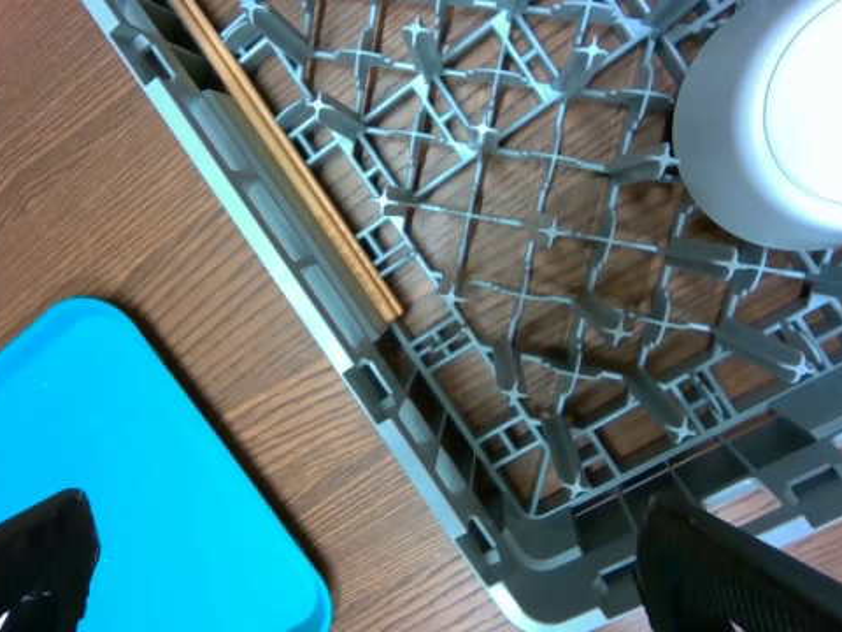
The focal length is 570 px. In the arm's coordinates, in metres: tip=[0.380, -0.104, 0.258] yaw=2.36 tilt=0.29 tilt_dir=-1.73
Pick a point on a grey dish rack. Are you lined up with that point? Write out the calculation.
Grey dish rack: pixel (749, 441)
Going straight down, the gripper lands at: (441, 290)
Offset right in the picture ≈ 0.170 m
Offset up in the picture ≈ -0.073 m
Picture right, in the arm's axes = (cos(yaw), sin(yaw)) = (cos(2.36), sin(2.36)) = (-0.710, 0.704)
Picture up, in the arm's axes = (-sin(yaw), cos(yaw)) = (-0.704, -0.710)
Move = offset right × picture right + offset up × picture up = 0.170 × (-0.710, 0.704) + (-0.073) × (-0.704, -0.710) = (-0.069, 0.172) m
New position = tip + move = (0.380, -0.104) + (-0.069, 0.172) = (0.311, 0.068) m
Length of the move = √((-0.069)² + 0.172²) = 0.185 m
Lined up (within 0.02 m)? 0.185 ≥ 0.02, so no
